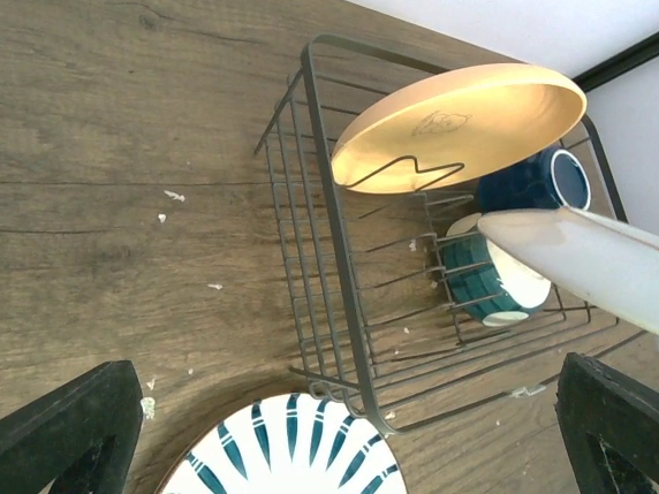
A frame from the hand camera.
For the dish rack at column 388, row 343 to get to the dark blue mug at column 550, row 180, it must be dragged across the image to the right.
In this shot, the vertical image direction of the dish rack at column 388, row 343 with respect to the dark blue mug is down.
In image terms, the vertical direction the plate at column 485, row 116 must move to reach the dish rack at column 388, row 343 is down.
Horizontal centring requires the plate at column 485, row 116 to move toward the left.
